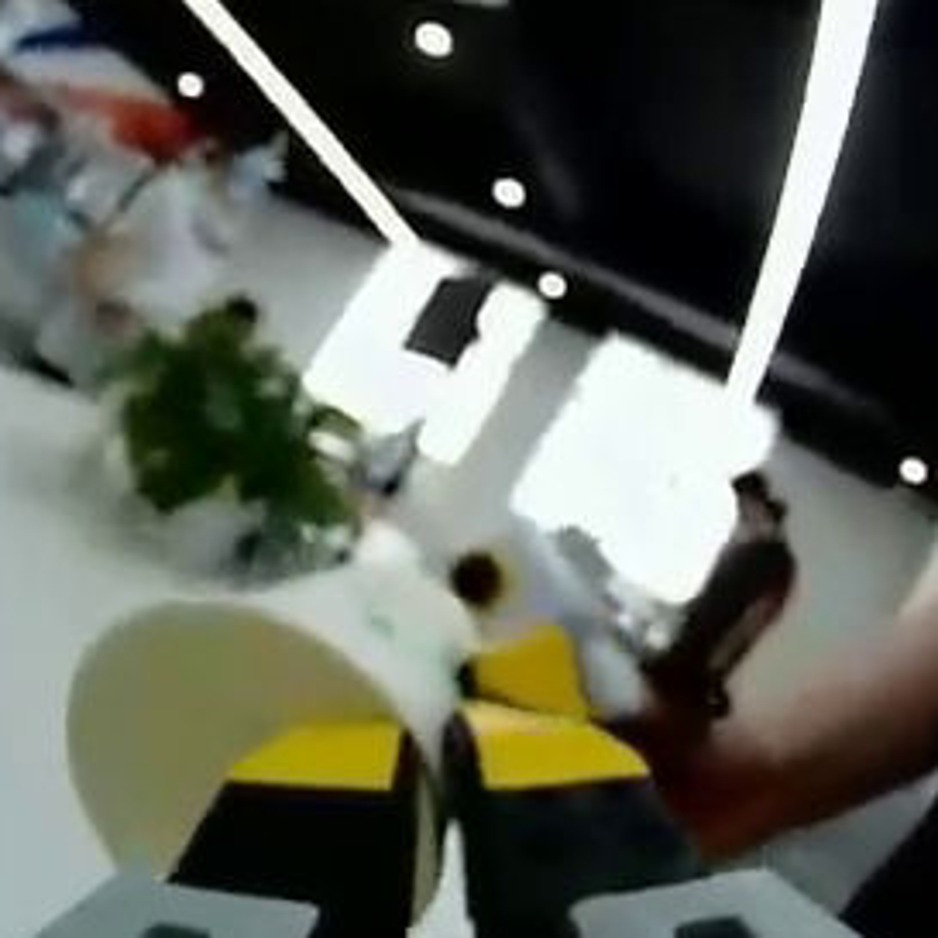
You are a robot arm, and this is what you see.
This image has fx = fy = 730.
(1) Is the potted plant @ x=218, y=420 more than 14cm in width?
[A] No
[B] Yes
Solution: [B] Yes
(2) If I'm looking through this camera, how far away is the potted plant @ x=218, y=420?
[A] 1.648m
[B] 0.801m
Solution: [B] 0.801m
